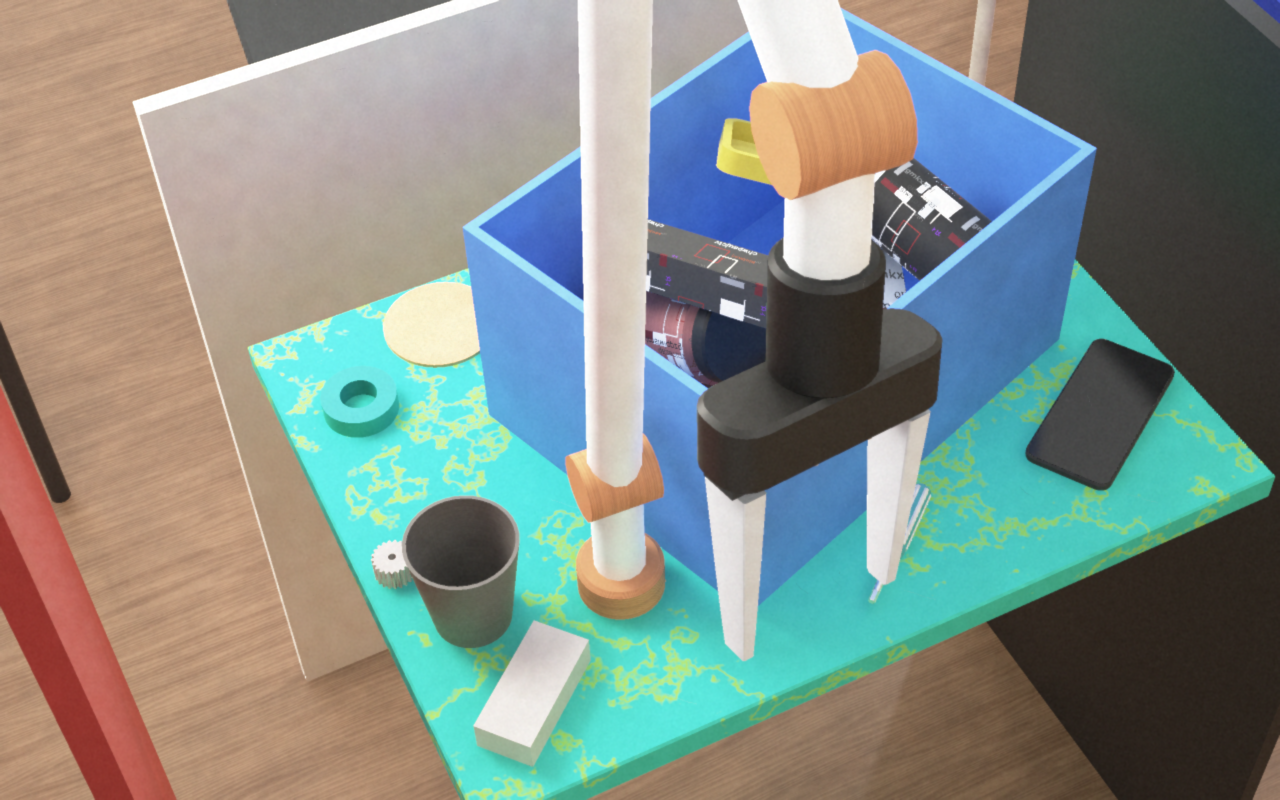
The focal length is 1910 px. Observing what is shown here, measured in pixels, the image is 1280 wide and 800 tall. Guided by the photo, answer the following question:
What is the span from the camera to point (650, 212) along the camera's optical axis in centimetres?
163.3

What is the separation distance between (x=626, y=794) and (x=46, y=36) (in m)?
1.834

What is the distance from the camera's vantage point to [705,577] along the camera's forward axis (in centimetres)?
150.5

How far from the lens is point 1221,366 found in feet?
5.829

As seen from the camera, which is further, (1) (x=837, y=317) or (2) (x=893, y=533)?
(2) (x=893, y=533)

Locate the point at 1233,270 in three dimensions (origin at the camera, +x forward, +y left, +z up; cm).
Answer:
(170.5, -52.9, 11.5)

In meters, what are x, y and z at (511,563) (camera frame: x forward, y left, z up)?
(1.409, 0.095, -0.120)

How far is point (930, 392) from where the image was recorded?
96.0 cm

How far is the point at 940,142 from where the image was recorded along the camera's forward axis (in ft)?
5.317

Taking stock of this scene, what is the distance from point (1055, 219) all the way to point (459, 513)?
1.719ft

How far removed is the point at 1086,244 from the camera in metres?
1.922

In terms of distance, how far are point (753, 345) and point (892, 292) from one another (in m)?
0.141

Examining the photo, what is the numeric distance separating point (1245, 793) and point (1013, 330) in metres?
0.736

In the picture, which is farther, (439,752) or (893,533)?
(439,752)

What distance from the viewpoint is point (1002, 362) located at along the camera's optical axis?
1.598 meters

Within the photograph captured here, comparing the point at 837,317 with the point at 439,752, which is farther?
the point at 439,752

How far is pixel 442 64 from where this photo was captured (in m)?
1.870
